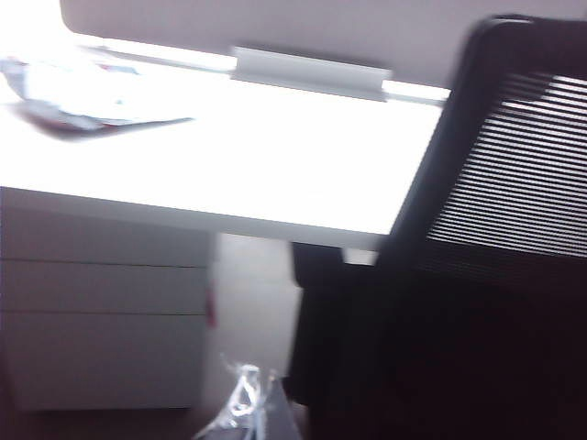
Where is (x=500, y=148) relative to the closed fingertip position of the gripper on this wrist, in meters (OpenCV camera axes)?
(0.171, -0.097, 0.246)

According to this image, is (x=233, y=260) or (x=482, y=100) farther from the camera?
(x=233, y=260)

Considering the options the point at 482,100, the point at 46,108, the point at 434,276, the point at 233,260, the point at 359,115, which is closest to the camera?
the point at 482,100

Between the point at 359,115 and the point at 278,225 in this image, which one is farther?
the point at 359,115

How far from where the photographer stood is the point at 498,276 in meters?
0.434

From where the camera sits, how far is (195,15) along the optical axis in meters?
0.958

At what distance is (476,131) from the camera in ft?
1.088

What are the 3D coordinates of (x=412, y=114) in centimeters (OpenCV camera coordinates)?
(24.5, -23.7, 92.3)

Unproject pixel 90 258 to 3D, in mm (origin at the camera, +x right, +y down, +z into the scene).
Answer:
(-398, 72, 789)

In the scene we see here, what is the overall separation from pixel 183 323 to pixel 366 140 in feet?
1.717

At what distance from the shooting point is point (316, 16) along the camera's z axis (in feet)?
3.128

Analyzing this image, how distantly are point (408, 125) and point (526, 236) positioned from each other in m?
0.497

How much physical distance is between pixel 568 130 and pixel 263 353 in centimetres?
100.8

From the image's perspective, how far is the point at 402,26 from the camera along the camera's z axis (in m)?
0.969

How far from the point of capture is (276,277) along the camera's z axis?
57.39 inches

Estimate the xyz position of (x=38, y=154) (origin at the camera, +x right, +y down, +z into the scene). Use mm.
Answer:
(-331, -84, 527)

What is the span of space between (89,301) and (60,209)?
42.8 cm

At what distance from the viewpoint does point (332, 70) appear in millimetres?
976

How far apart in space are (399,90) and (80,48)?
0.764 m

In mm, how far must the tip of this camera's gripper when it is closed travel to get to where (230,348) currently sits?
1139

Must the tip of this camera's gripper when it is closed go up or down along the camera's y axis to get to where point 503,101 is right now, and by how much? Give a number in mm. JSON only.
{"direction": "up", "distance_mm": 127}

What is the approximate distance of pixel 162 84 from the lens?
833mm

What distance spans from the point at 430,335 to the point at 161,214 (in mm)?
348

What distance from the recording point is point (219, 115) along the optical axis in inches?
29.13

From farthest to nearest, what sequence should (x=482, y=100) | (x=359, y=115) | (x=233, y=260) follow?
1. (x=233, y=260)
2. (x=359, y=115)
3. (x=482, y=100)

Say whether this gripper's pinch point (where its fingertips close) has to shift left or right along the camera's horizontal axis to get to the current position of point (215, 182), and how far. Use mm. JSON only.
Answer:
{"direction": "left", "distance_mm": 99}

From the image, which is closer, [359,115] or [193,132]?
[193,132]
